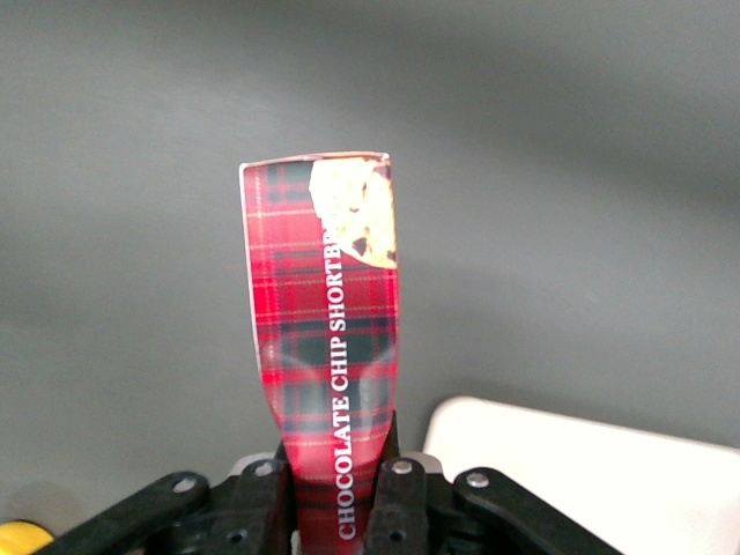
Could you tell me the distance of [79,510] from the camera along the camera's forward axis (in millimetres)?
453

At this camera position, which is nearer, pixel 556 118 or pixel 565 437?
pixel 556 118

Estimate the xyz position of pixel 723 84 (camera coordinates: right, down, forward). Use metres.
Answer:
(0.319, -0.181, 0.408)

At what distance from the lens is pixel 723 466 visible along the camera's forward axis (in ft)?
1.56

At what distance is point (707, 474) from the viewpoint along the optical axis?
474 millimetres

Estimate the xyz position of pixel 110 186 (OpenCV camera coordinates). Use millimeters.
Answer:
(-236, -87, 400)

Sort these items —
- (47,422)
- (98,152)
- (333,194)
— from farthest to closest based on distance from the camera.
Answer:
1. (47,422)
2. (98,152)
3. (333,194)

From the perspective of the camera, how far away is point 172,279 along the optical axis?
41.6 centimetres

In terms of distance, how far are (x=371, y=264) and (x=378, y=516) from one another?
6.2cm

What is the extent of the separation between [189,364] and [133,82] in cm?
25.8

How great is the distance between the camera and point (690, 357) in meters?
0.45

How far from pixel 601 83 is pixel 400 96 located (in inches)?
7.20

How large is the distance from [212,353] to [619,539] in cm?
47.2

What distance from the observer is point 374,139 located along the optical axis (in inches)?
15.81

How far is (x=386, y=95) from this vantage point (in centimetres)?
39.5

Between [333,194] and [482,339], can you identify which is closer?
[333,194]

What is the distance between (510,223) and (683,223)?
0.17 metres

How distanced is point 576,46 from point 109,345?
0.51 metres

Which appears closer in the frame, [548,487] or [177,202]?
[177,202]

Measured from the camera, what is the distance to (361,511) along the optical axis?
0.13 meters

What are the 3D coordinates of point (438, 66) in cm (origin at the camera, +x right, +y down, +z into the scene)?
(5.8, -19.1, 39.3)

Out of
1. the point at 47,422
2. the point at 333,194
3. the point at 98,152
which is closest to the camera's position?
the point at 333,194

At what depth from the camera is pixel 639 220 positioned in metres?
0.42
